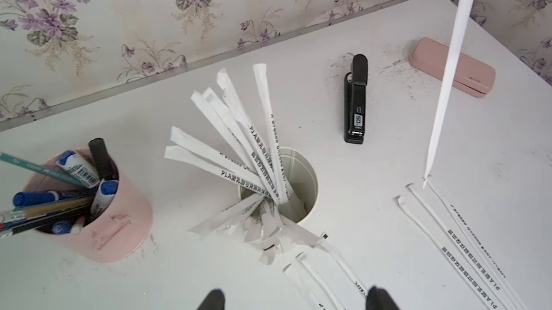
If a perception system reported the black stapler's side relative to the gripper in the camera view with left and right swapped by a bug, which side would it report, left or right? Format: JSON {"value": "left"}
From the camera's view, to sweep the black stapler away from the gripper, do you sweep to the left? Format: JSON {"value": "no"}
